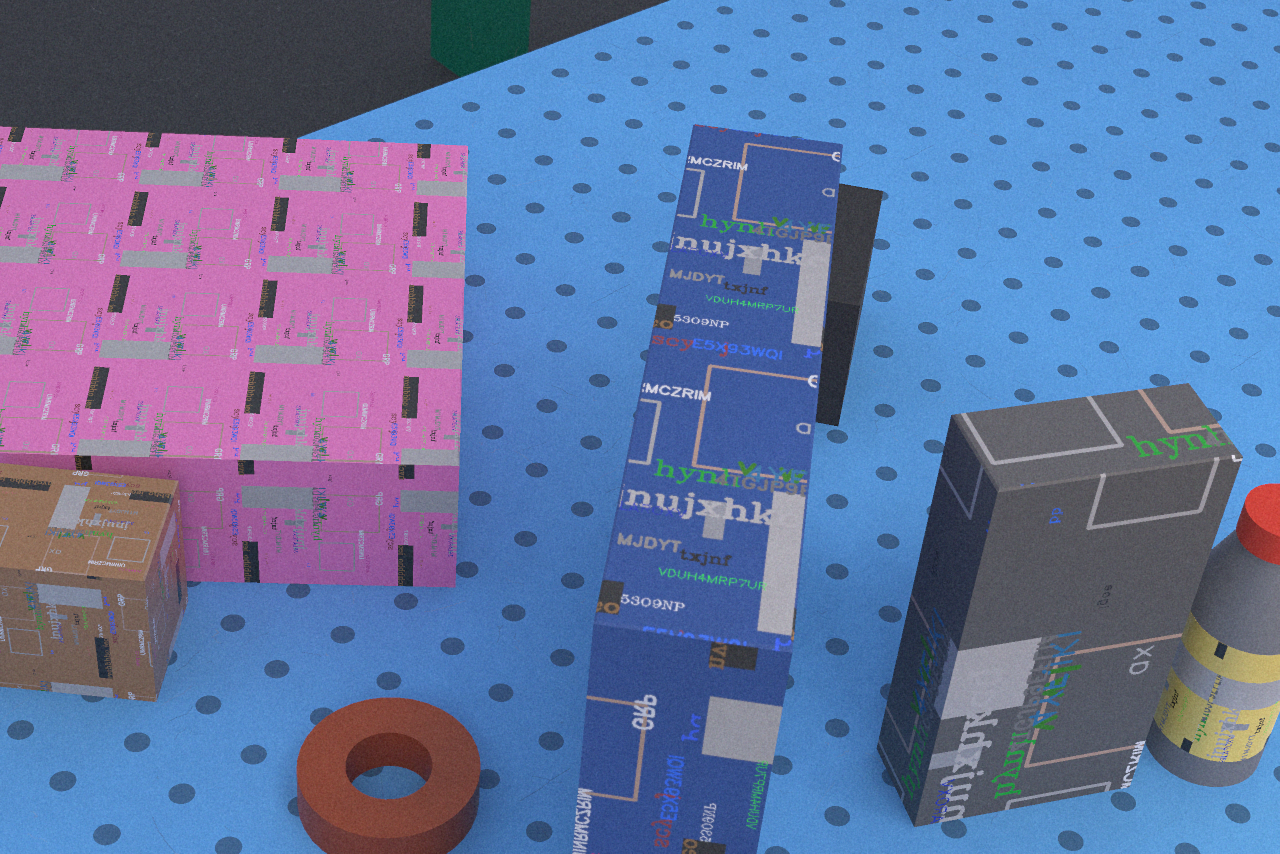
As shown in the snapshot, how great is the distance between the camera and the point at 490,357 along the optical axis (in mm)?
1016

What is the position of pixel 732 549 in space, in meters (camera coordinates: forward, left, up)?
(0.637, -0.027, -0.036)

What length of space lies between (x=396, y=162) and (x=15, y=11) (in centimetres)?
177.9

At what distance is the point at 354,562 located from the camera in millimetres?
886

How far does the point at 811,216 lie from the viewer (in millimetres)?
772

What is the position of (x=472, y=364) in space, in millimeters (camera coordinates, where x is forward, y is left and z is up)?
(1011, 78, 29)

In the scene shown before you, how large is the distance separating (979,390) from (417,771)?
35.2cm

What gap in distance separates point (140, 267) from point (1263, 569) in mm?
481

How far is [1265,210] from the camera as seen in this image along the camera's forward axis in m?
1.16

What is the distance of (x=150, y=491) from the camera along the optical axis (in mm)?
830

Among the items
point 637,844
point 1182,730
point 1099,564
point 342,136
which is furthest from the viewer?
point 342,136

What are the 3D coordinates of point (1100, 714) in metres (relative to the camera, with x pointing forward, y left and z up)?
(0.806, -0.171, -0.107)

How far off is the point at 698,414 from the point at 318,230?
33.5 centimetres

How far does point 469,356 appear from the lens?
1015 mm

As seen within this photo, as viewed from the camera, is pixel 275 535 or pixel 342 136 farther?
pixel 342 136

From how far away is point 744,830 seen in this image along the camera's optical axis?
66.0 centimetres

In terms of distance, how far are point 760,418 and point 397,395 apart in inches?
9.49

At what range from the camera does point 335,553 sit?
0.88m

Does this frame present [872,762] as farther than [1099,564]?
Yes

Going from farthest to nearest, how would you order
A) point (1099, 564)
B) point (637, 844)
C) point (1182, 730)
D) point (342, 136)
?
point (342, 136) > point (1182, 730) > point (1099, 564) > point (637, 844)

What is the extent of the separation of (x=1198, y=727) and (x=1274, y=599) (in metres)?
0.07

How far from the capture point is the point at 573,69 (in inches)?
47.89

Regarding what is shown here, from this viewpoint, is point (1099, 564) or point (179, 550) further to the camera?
point (179, 550)
